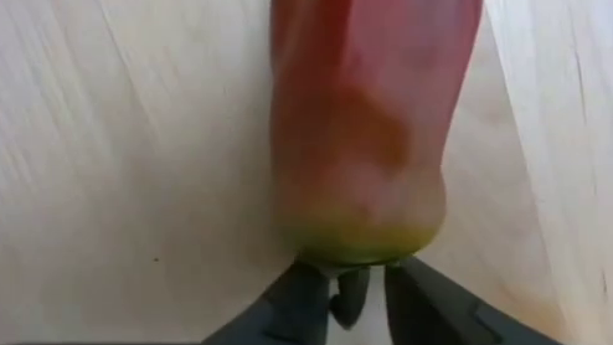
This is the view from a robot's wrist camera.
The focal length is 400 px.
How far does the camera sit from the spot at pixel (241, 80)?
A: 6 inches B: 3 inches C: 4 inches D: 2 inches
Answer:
C
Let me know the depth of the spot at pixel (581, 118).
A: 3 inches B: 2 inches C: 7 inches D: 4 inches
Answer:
D
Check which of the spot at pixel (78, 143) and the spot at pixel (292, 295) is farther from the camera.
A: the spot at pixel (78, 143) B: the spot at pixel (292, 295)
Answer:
A
